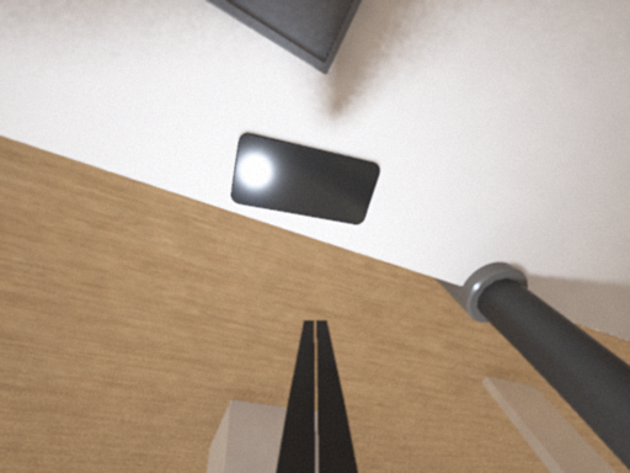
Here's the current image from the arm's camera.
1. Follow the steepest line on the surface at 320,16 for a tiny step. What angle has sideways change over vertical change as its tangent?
90 deg.
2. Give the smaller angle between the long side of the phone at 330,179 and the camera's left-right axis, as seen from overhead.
14 deg.
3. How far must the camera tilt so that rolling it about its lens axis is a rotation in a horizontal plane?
26 deg.
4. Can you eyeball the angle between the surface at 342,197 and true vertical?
90 deg.
